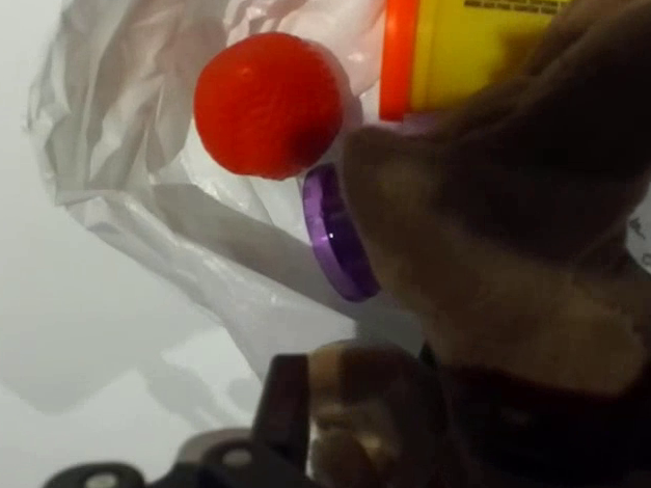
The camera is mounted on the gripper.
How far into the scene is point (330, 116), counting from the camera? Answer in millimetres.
233 millimetres
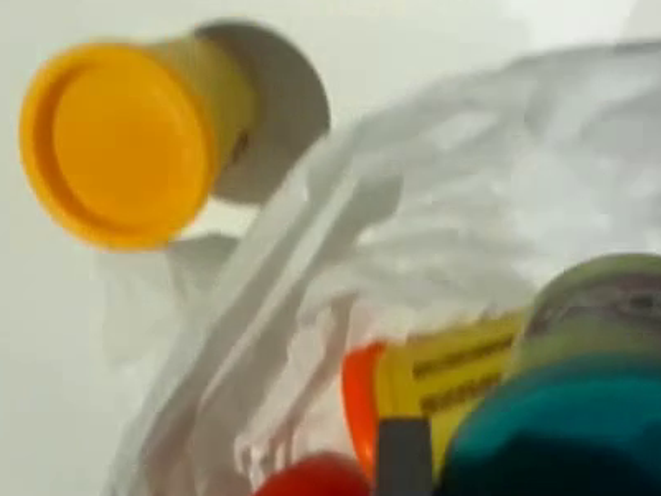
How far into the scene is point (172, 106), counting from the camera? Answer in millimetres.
293 millimetres
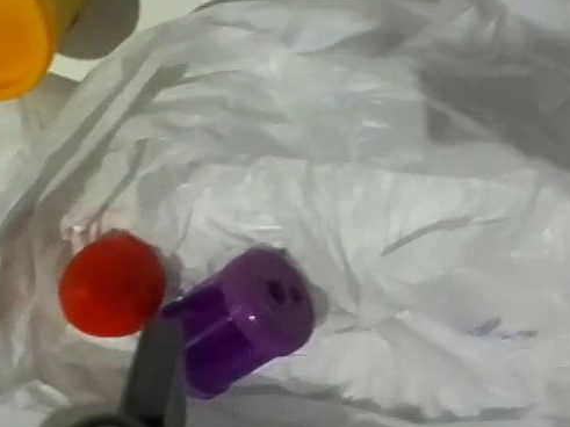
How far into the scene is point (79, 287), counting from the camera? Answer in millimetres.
345 millimetres
